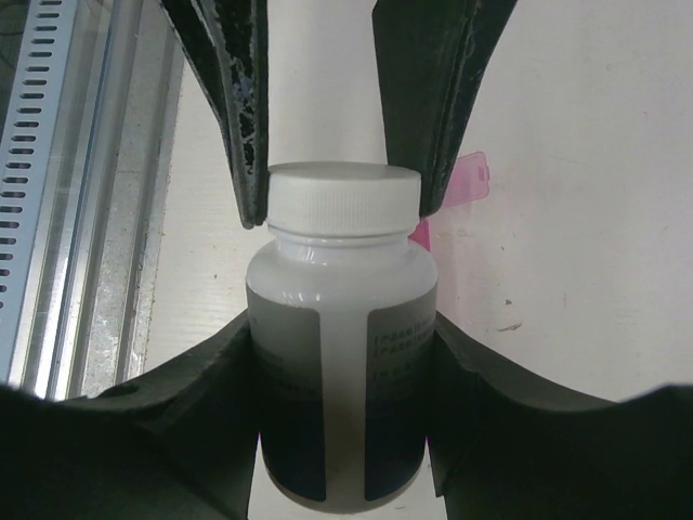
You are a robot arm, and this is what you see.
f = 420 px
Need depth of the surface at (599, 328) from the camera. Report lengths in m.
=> The surface at (599, 328) sits about 0.264 m away.
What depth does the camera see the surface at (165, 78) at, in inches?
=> It's 12.0 in away.
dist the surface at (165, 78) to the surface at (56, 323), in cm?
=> My estimate is 18.7 cm.
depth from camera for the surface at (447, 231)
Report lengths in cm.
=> That's 27.8 cm.
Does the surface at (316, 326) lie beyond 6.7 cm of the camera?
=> yes
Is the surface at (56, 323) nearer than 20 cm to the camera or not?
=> no
